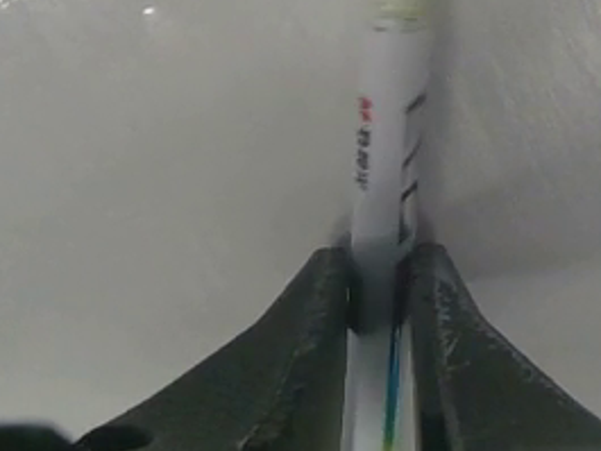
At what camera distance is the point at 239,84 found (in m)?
0.14

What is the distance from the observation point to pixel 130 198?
0.495ft

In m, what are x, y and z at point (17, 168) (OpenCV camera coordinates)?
(-0.046, -0.010, 0.151)

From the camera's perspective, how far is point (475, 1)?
0.12 metres

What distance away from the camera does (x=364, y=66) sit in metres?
0.13

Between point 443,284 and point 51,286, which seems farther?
point 51,286

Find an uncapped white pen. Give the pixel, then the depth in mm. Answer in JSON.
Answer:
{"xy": [391, 152], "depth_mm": 131}

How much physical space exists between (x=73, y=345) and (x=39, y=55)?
5.6cm

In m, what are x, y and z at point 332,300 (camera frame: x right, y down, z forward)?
(0.005, 0.010, 0.123)

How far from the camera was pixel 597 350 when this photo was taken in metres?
0.15

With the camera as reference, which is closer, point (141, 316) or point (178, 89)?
point (178, 89)

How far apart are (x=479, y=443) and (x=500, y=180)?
0.07m

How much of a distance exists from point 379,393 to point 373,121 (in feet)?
0.16

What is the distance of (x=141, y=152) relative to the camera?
146mm

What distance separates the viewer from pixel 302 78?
134 millimetres

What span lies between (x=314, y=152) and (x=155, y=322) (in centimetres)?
4.6

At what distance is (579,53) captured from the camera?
12.5cm

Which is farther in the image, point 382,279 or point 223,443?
point 382,279
